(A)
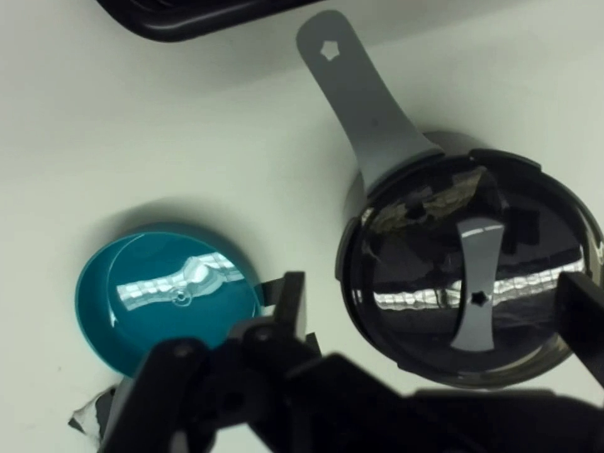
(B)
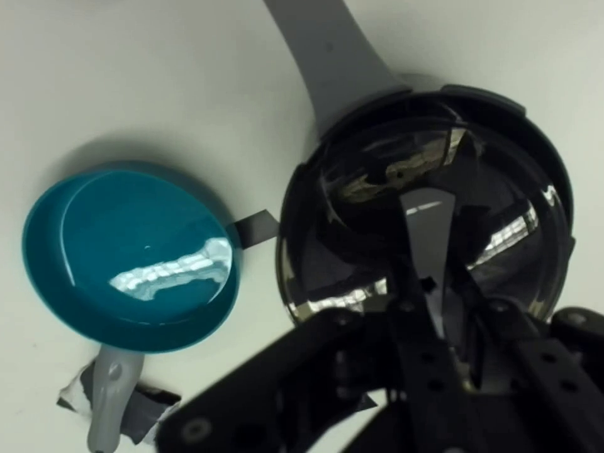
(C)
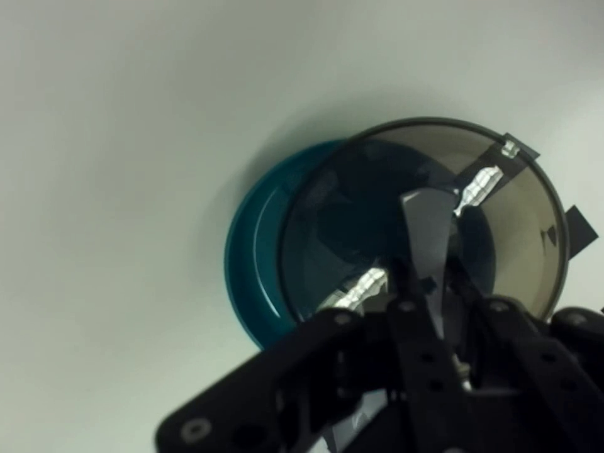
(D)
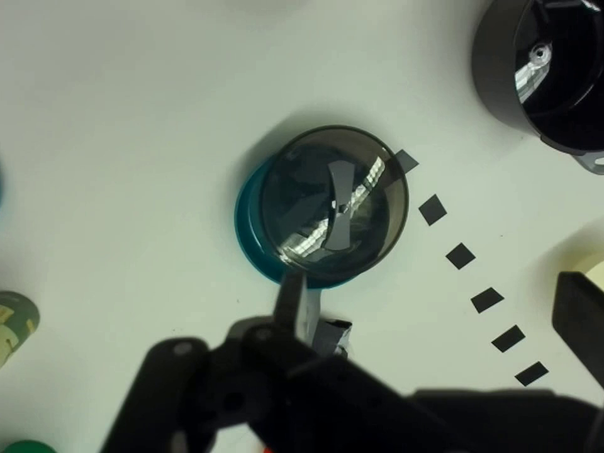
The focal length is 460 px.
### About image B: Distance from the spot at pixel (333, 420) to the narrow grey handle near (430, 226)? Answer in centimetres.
around 7.5 cm

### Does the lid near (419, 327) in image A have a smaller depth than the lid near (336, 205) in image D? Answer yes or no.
yes

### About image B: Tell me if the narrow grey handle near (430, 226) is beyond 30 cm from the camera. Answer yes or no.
no

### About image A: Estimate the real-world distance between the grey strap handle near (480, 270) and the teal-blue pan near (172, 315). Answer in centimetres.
around 21.4 cm

